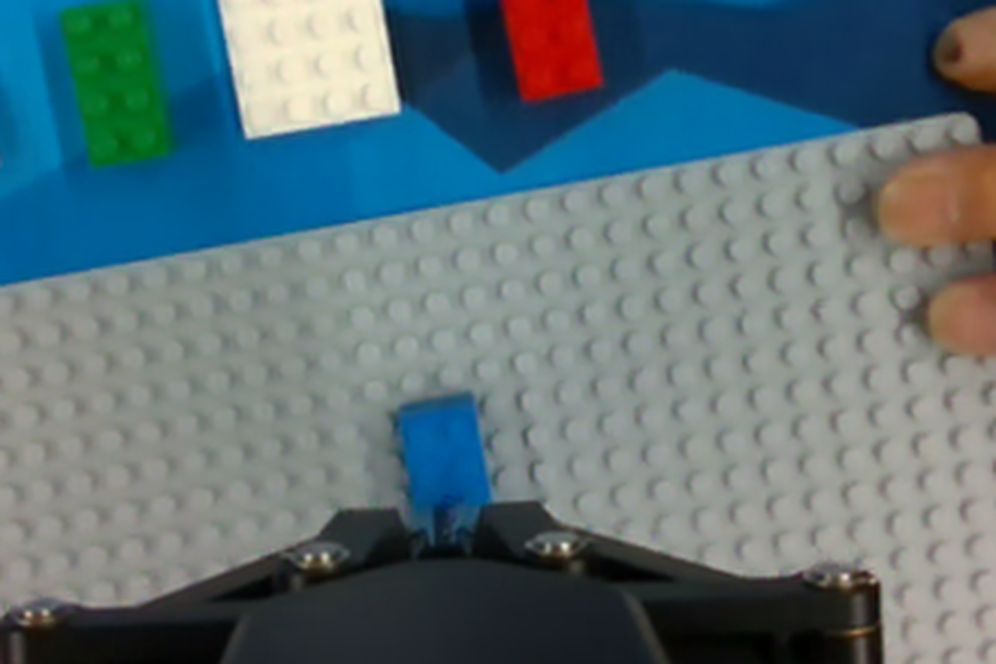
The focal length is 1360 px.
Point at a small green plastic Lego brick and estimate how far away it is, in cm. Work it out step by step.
Pixel: (110, 28)
Edge pixels: (100, 3), (134, 162)
Size in pixels = √((134 − 100)² + (162 − 3)²) = 163 px
Physical size ≈ 3.4 cm
Depth = focal length × physical size ÷ size in pixels = 1360 × 3.4 ÷ 163 = 28.4 cm
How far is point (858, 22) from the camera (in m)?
0.299
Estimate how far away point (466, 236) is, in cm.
30.1
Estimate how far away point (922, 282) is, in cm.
30.5
